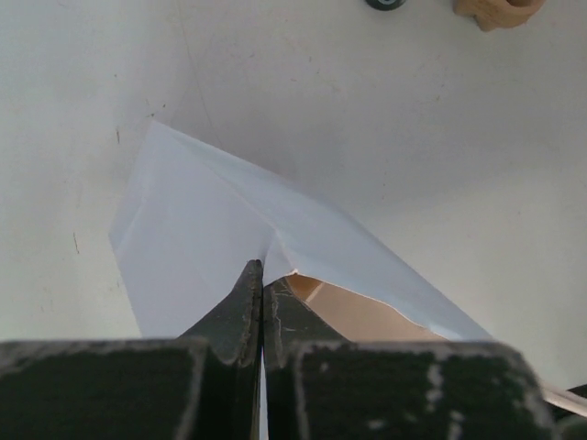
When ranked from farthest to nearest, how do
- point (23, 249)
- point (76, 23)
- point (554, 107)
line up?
1. point (554, 107)
2. point (76, 23)
3. point (23, 249)

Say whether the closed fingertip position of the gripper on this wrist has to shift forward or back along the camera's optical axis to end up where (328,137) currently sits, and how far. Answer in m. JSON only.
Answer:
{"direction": "forward", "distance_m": 0.358}

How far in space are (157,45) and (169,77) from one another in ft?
0.153

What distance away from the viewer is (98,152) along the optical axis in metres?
0.467

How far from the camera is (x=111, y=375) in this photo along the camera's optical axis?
0.031m

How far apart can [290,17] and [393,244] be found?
326 mm

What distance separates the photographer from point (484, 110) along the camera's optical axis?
1.772 ft

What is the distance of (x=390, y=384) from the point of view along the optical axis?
1.25 inches

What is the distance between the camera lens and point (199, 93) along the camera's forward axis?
49.3 centimetres

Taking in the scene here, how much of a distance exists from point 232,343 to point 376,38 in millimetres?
546

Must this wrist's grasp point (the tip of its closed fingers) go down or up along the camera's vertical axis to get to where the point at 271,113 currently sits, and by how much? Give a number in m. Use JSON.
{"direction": "up", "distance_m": 0.154}

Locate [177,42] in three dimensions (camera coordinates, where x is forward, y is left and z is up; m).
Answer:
(0.499, 0.150, 0.229)

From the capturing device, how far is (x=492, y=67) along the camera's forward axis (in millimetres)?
550

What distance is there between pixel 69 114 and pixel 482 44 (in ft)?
1.815

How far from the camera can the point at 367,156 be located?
51.0 cm

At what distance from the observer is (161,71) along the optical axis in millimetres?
491

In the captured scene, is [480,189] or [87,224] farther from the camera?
[480,189]

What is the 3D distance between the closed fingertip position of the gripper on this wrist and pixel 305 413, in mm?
119

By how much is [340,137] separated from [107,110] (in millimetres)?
295

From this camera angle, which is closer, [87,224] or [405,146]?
[87,224]

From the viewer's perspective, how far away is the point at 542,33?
56.8 centimetres

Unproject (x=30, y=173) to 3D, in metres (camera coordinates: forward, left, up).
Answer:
(0.453, 0.317, 0.056)

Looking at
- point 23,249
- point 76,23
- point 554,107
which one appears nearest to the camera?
point 23,249

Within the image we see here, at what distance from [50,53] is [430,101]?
0.493m

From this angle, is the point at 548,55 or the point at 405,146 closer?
the point at 405,146

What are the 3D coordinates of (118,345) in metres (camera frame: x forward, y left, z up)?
(0.033, 0.015, -0.011)

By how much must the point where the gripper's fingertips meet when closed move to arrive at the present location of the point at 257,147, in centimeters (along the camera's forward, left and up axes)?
(34.5, 3.5, 11.0)
